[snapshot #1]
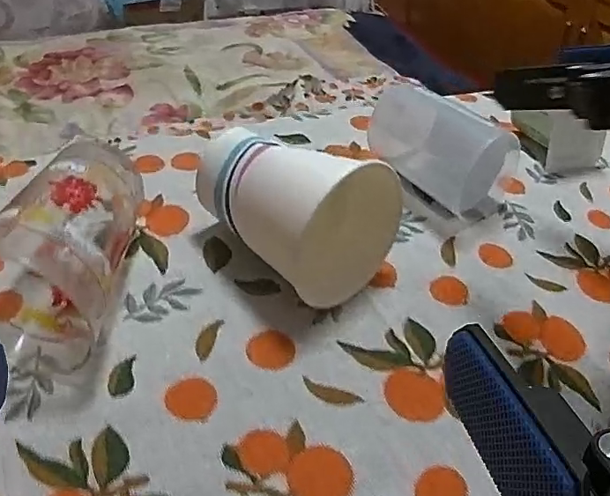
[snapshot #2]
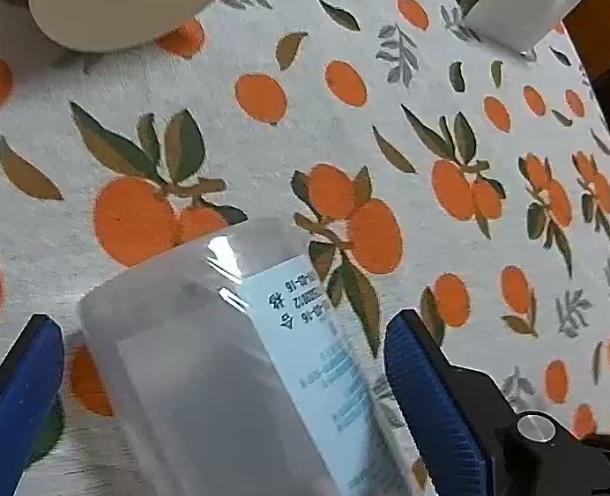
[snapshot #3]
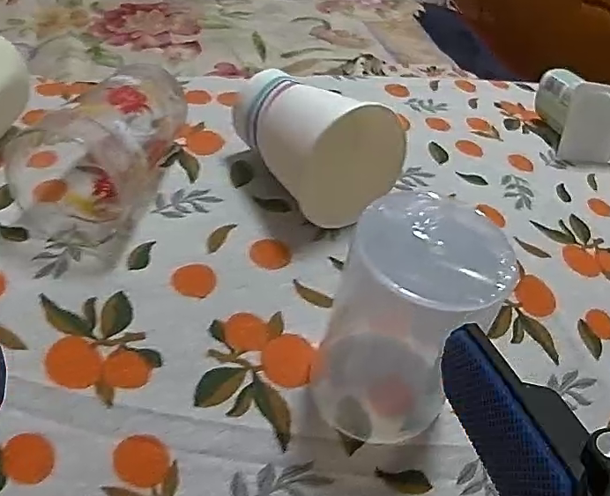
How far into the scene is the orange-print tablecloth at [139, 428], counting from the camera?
7.6 inches

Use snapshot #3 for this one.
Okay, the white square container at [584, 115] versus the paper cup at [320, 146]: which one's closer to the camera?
the paper cup

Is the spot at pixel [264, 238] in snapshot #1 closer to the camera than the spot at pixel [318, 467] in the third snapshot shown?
no

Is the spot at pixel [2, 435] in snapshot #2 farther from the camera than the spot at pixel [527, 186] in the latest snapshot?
no

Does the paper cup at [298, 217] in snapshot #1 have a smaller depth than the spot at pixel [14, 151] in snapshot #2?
no

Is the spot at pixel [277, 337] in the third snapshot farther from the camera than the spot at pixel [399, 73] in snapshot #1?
no

